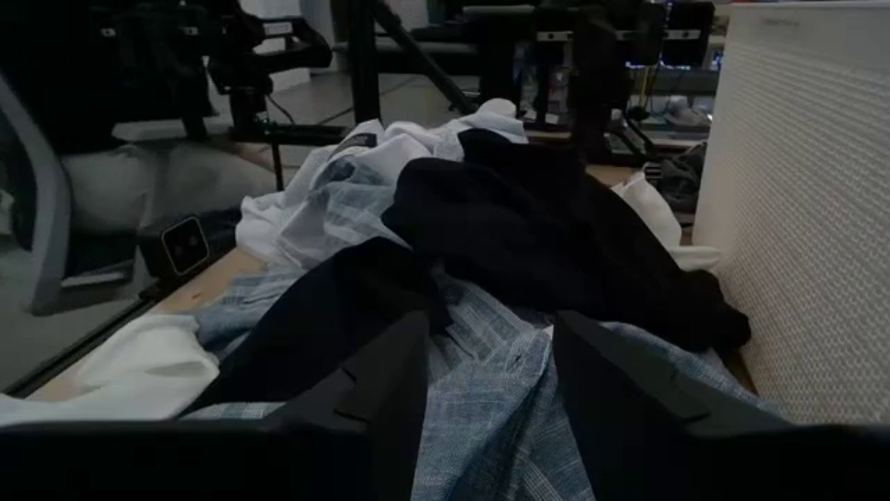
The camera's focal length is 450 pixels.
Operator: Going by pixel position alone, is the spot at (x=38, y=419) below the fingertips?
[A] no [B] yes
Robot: B
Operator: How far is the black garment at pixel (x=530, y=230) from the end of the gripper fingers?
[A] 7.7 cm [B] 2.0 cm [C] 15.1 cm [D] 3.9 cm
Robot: C
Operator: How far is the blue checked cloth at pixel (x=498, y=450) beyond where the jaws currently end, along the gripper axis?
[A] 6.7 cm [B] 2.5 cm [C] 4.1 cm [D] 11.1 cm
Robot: B
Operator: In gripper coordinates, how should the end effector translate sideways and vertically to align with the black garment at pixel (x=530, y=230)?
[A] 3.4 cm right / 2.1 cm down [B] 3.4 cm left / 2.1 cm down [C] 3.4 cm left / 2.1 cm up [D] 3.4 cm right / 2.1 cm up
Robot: A
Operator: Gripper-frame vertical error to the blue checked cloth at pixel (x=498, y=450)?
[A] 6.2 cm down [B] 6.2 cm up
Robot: A
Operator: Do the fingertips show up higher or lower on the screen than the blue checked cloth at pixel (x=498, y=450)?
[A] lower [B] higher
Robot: B
